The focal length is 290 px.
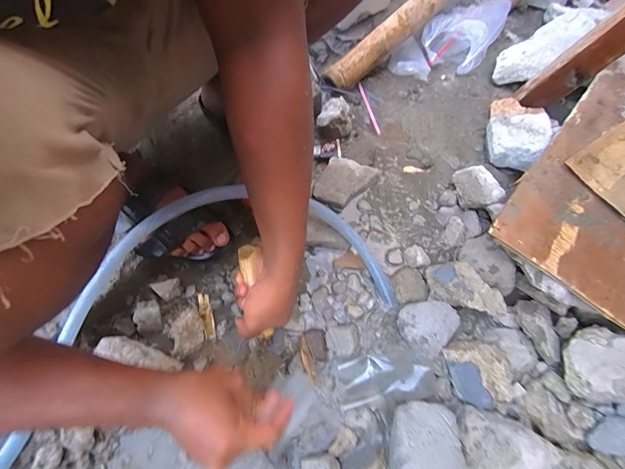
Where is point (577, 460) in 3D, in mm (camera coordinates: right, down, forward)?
(326, 278, 353)

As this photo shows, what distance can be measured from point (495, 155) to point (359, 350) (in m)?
0.451

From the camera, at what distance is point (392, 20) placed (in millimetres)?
681

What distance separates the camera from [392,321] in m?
0.451

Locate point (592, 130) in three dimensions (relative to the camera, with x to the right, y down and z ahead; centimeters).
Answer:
(48.7, -18.1, 49.8)

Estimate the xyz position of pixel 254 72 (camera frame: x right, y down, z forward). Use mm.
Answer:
(-47, -130, 230)

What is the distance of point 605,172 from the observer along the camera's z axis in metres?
0.449

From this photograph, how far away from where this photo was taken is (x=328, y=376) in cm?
41.0

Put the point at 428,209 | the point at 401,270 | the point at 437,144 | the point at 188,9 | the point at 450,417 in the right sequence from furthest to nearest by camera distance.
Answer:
the point at 437,144 > the point at 428,209 > the point at 401,270 > the point at 450,417 > the point at 188,9

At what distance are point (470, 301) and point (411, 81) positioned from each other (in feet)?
1.836

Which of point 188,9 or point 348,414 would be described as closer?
point 188,9

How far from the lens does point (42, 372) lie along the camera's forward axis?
230 millimetres

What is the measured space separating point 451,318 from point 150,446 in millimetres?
453

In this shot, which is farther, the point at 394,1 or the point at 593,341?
the point at 394,1

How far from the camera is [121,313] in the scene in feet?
1.385

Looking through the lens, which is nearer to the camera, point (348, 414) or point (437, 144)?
point (348, 414)

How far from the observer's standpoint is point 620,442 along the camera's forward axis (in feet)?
1.142

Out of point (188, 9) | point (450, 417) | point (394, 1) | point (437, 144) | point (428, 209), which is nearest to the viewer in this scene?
point (188, 9)

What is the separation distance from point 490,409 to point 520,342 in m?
0.104

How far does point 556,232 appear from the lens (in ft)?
1.332

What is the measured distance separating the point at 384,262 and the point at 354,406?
21.8 cm

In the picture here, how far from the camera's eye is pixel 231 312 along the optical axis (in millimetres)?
446

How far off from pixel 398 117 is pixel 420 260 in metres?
0.351
